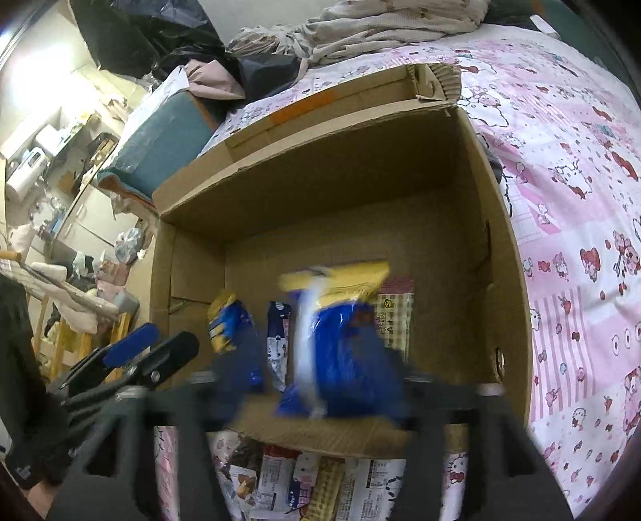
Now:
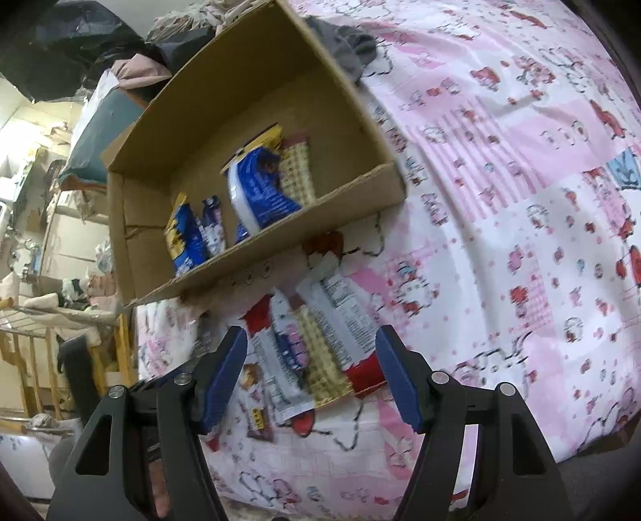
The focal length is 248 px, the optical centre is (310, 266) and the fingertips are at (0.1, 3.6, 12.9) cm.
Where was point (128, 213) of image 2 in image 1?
[175, 279]
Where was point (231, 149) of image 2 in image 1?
[311, 258]
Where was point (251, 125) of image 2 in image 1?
[345, 236]
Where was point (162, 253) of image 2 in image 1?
[204, 336]
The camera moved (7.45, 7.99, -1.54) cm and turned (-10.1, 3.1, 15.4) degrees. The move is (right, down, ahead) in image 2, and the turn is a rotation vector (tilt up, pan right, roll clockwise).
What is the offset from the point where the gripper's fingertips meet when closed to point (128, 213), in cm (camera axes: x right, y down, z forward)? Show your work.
Same point in image 1: (175, 279)
Lens distortion: too large to triangulate
Estimated depth ≈ 23.8 cm
Right of the camera ≈ -22.4 cm
Down from the camera ≈ -6.6 cm
From the fingertips = (right, down, depth) - fingertips = (-22.4, -6.6, 23.8) - (0.1, 3.6, 12.9) = (-22.5, -10.2, 10.9) cm
Is that point where the fingertips would close? no
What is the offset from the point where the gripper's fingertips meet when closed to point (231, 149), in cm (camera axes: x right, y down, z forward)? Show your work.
Same point in image 1: (311, 258)
Lens distortion: too large to triangulate
Estimated depth ≈ 24.7 cm
Right of the camera ≈ -8.9 cm
Down from the camera ≈ -13.2 cm
From the fingertips = (right, down, depth) - fingertips = (-8.9, -13.2, 24.7) - (0.1, 3.6, 12.9) = (-9.0, -16.8, 11.8) cm
Is that point where the fingertips would close? no
